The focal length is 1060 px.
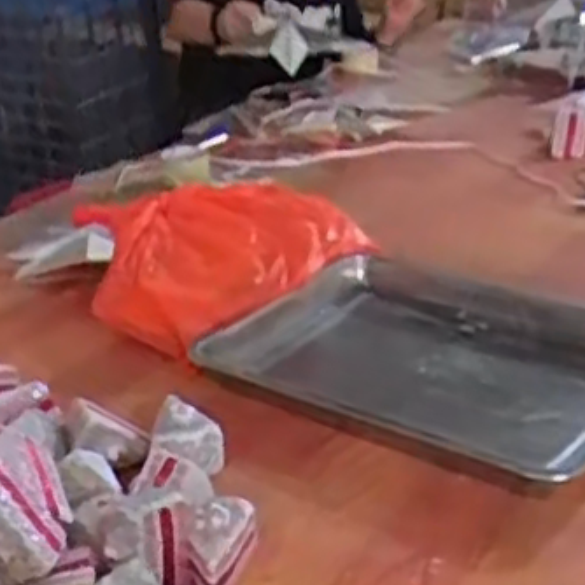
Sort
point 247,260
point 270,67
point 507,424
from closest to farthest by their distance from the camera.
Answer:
point 507,424 < point 247,260 < point 270,67

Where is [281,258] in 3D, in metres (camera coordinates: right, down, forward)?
(-0.014, -0.039, 1.256)

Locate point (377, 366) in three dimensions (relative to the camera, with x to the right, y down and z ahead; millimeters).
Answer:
(92, 81, 1160)

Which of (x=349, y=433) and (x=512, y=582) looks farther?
(x=349, y=433)

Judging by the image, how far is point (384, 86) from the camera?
2.305 metres

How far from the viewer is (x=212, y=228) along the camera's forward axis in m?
1.293

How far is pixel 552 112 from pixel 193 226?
32.72 inches

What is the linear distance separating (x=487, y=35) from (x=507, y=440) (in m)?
1.459

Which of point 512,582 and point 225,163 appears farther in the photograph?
point 225,163

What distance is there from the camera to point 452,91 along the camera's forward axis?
6.620 ft

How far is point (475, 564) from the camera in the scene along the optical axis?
0.863 m

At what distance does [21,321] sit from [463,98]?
3.420 ft

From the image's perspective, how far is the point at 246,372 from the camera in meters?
1.135

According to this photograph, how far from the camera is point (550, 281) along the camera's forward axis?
4.907 feet

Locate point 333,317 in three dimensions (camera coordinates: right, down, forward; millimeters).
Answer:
(48, 31, 1257)

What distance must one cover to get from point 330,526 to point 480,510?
0.131 m

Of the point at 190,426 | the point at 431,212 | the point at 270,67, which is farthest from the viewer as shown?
the point at 270,67

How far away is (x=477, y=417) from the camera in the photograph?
3.596 ft

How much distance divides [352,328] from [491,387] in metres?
0.185

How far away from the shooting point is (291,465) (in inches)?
40.03

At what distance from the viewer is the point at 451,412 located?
3.593 ft

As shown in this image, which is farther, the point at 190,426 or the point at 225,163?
the point at 225,163

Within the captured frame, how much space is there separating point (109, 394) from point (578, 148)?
1034 millimetres
